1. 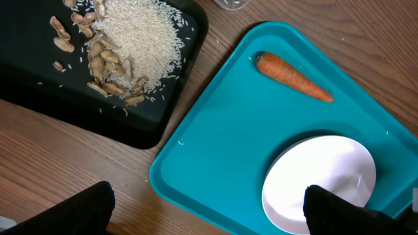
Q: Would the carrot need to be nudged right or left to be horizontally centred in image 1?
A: Left.
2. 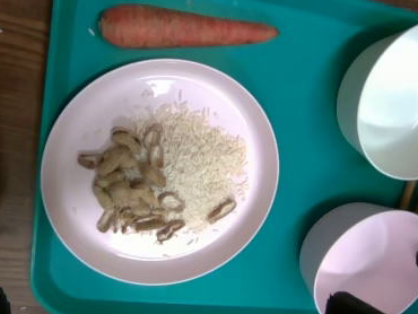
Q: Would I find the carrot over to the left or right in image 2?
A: Left.
